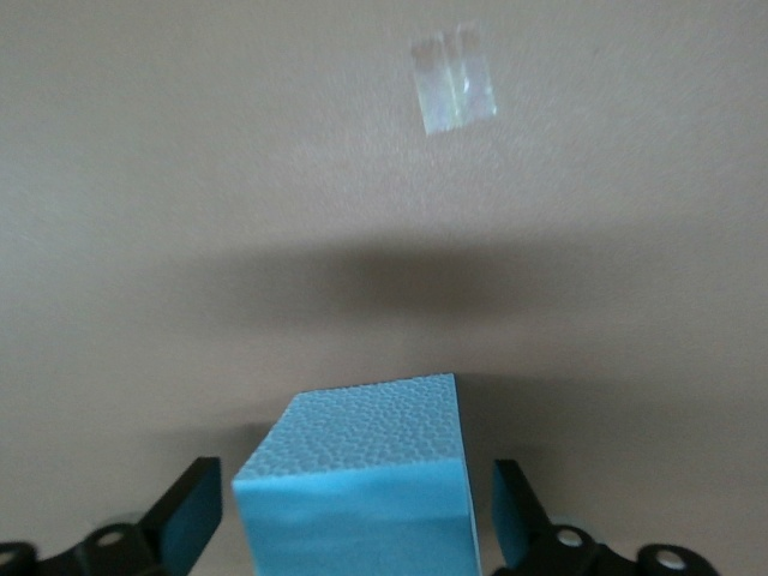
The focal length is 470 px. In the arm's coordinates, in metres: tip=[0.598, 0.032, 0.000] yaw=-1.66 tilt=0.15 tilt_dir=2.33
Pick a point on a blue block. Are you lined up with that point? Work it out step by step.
Blue block: at (361, 481)
Where the gripper would land: (358, 469)
Error right in the image ≈ 0.009 m
Error up in the image ≈ 0.025 m, after correcting for the viewing angle (in raw pixels, the point is below the landing spot)
Image right, in the arm's axes = (cos(yaw), sin(yaw)) = (cos(-1.66), sin(-1.66)) = (-0.089, -0.996)
Image up, in the arm's axes = (-sin(yaw), cos(yaw)) = (0.996, -0.089)
Move = error right × image right + error up × image up = 0.009 × (-0.089, -0.996) + 0.025 × (0.996, -0.089) = (0.024, -0.011) m
Goal = tip + move = (0.598, 0.032) + (0.024, -0.011) = (0.622, 0.021) m
Length of the move = √(0.024² + (-0.011)²) = 0.026 m
Lined up (within 0.02 m)? 0.026 ≥ 0.02, so no
